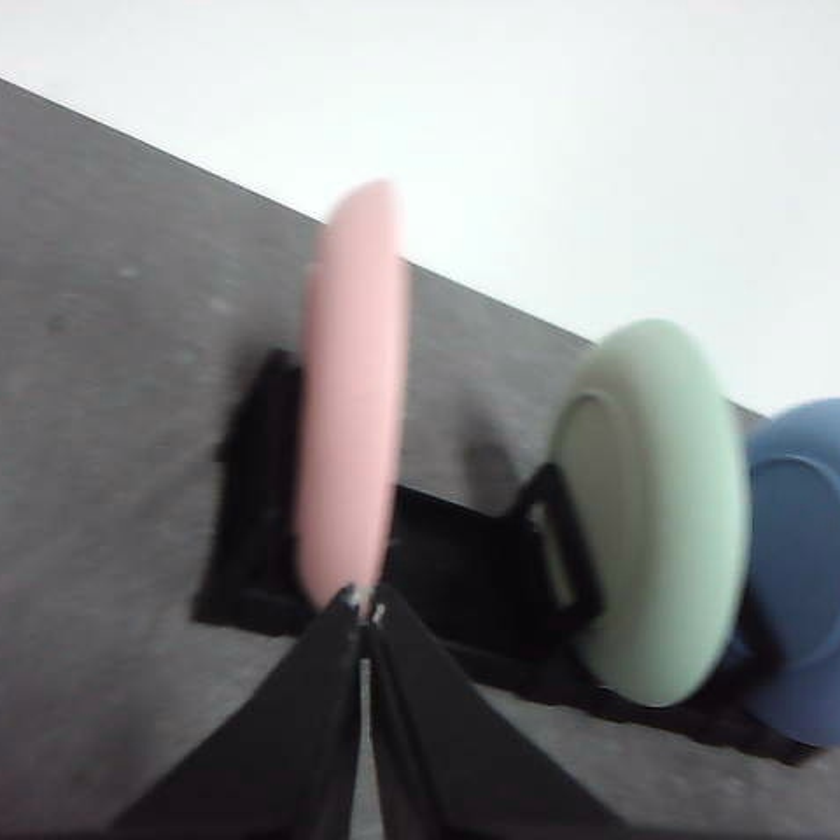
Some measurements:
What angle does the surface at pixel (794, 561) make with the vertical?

16 degrees

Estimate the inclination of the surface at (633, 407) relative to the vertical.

12 degrees

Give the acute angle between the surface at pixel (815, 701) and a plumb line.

20 degrees

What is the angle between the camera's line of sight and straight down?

58 degrees

